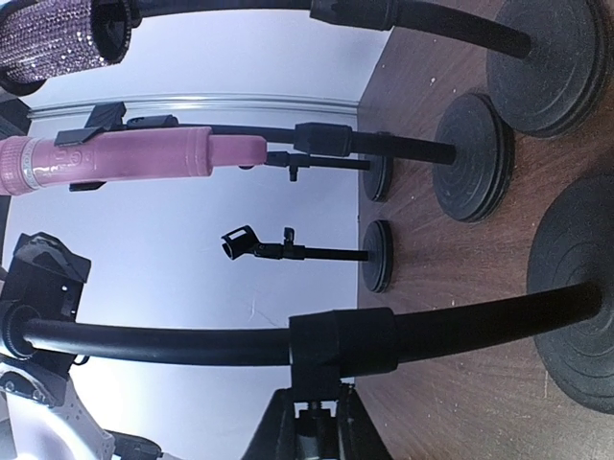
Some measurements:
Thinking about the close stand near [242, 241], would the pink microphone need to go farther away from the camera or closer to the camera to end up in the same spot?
farther
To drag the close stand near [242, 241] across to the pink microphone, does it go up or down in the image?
up
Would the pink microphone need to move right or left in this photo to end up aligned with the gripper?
right
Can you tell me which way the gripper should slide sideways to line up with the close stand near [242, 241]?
left
